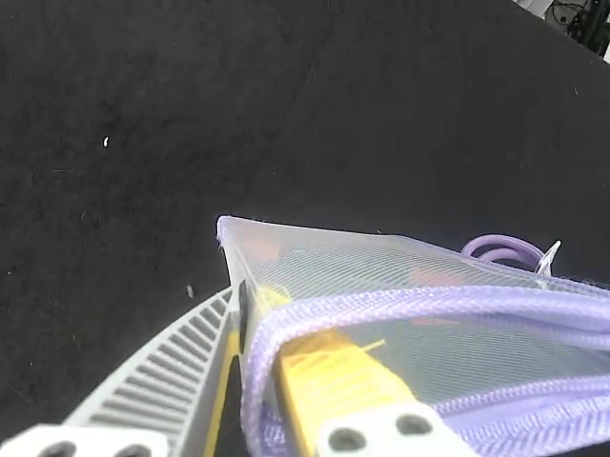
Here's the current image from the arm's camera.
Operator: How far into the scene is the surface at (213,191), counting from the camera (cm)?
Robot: approx. 29.0 cm
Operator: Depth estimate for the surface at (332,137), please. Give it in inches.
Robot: approx. 12.0 in
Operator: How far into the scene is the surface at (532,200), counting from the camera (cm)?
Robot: approx. 32.4 cm
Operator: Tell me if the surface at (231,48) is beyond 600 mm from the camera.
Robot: no
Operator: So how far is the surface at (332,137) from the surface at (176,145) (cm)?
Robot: approx. 10.7 cm
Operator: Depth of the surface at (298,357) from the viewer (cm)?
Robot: approx. 9.9 cm
